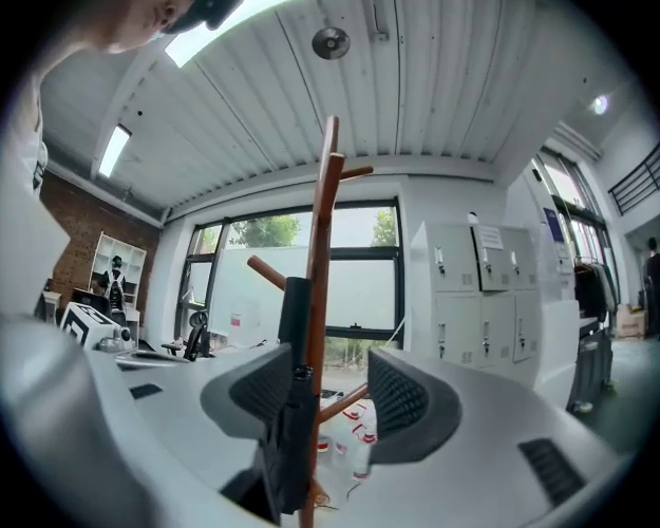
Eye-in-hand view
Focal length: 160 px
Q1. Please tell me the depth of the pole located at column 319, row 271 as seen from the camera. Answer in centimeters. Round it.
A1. approximately 21 centimeters

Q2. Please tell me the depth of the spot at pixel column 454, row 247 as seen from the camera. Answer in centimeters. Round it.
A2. approximately 83 centimeters

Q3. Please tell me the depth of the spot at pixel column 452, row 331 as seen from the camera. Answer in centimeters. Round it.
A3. approximately 72 centimeters

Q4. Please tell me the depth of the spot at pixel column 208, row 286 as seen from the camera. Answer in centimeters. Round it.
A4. approximately 212 centimeters

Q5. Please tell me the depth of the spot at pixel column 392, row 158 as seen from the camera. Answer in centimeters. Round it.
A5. approximately 154 centimeters

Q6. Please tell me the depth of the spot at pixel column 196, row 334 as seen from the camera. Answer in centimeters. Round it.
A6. approximately 121 centimeters

